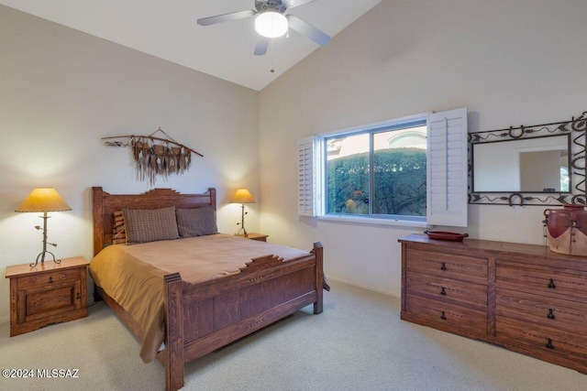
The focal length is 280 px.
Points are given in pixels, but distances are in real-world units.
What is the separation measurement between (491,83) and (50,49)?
4.61 m

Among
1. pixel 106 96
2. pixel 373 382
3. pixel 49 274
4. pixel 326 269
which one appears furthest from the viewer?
pixel 326 269

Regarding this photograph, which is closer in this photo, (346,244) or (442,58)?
(442,58)

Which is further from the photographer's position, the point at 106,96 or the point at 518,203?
the point at 106,96

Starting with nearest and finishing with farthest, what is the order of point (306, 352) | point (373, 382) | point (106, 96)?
point (373, 382), point (306, 352), point (106, 96)

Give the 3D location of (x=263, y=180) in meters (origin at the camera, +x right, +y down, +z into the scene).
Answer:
(-0.54, -0.27, 5.10)

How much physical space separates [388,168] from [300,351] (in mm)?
2465

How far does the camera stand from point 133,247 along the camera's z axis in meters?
3.15

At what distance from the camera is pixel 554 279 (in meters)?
2.08

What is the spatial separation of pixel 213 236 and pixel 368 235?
2111 millimetres

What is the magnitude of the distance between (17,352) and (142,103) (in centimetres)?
293

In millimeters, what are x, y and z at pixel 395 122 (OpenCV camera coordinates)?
(1244, -892, 3414)

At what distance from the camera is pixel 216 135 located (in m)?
4.56

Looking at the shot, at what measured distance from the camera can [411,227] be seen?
3.28 m

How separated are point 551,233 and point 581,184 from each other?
0.56m

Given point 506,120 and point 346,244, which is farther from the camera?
point 346,244

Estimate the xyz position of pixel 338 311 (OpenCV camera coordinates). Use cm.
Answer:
(49, 126, 303)

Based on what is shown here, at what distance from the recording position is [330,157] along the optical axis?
4324 mm

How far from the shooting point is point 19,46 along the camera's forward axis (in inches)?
114

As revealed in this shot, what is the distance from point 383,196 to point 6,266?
4.25m

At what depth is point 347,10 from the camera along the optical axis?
138 inches

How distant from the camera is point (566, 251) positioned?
6.97 feet

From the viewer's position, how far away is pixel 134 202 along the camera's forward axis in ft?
12.1
